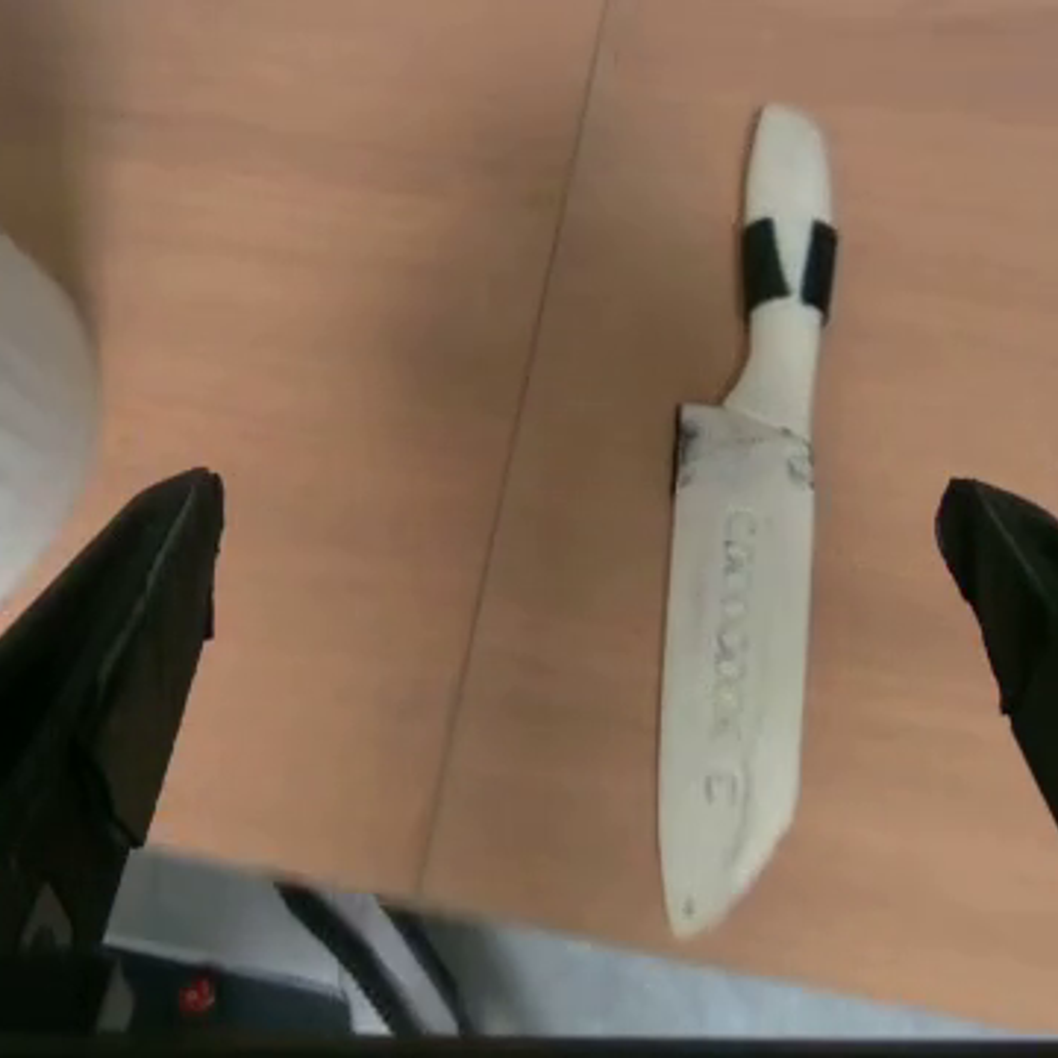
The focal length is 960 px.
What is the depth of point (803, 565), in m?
0.281
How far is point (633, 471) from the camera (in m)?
0.305
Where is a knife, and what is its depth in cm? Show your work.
Position in the image: (745, 456)
Endpoints: (716, 920), (773, 105)
Size in the image = sqrt((773 - 716)**2 + (920 - 105)**2) = 817 px
True size ~ 25.9 cm
Distance from the camera = focal length * true size / size in the image = 960 * 25.9 / 817 = 30.4 cm
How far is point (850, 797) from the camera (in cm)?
27.1
